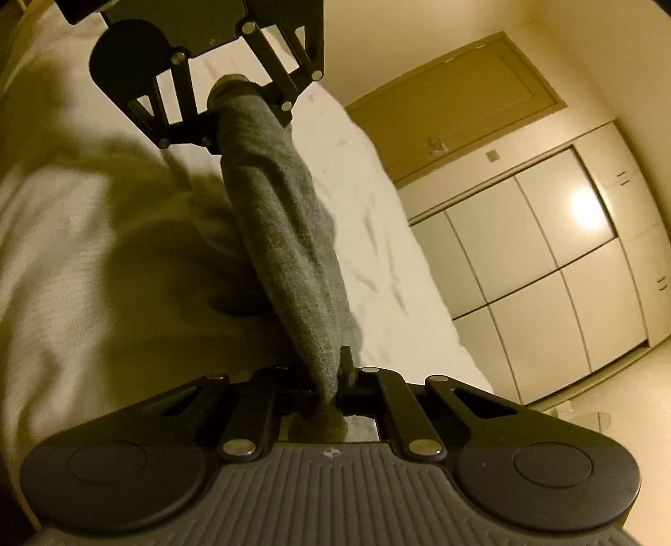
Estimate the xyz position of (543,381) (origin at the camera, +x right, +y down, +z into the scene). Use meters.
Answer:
(1.496, 0.681, 1.830)

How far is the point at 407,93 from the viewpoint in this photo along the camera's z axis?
2.036 m

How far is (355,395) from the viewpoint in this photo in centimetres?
9.3

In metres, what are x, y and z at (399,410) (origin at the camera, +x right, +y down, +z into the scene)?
(0.015, 0.030, 0.071)

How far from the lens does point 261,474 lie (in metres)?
0.049

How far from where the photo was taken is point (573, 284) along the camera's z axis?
1.689 meters

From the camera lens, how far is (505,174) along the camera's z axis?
1786 millimetres

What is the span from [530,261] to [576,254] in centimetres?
36.3

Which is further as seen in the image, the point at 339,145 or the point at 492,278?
the point at 492,278

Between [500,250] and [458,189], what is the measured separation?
508mm

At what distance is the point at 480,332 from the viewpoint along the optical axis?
2.013m

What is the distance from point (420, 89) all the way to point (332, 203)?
1.978 metres

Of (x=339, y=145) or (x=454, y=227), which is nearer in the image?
(x=339, y=145)

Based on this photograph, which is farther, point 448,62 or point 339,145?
point 448,62

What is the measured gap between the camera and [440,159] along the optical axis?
6.486 feet

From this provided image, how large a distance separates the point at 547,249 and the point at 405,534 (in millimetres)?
2242

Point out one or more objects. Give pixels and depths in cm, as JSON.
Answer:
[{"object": "brown door", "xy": [453, 109], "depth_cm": 188.1}]

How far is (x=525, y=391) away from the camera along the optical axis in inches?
74.42
